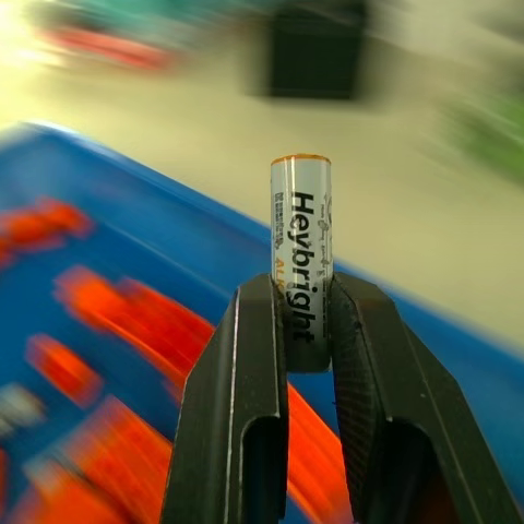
How long is the battery at <301, 185> physically, in centimetres?
about 4.5cm
How wide does the battery at <301, 185> measure, in centimetres?
about 1.2cm
